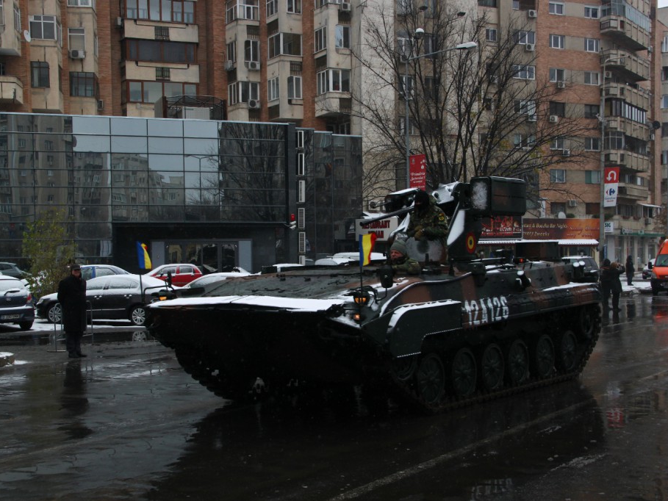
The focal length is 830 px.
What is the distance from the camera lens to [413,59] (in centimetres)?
2545

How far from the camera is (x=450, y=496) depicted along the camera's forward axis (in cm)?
575

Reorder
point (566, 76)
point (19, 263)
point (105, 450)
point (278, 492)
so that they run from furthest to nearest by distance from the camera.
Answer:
point (566, 76) > point (19, 263) > point (105, 450) > point (278, 492)

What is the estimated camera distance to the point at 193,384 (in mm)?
11233

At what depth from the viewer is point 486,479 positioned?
6.21 m

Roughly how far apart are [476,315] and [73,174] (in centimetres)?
2954

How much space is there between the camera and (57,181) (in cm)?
3530

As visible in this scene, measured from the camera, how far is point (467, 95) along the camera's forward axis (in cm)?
2613

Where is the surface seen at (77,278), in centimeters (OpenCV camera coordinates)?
(-452, 49, 1458)

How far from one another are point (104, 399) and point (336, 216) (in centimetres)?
3177

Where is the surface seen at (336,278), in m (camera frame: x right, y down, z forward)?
(0.03, 0.30, 8.88)

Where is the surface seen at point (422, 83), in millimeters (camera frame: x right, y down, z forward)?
(2708, -5135, 25511)

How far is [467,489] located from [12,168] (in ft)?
107

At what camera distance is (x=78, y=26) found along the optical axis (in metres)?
43.4

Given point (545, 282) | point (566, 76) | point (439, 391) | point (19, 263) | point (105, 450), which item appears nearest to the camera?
point (105, 450)

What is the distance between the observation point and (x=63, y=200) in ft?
116

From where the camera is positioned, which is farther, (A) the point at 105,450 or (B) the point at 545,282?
(B) the point at 545,282

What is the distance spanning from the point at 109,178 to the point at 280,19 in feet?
50.3

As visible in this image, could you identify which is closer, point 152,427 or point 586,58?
point 152,427

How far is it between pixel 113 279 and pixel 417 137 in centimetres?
1875

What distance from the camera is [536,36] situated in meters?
53.3

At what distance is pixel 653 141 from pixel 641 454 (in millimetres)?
61780

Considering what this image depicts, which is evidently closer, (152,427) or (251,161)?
(152,427)
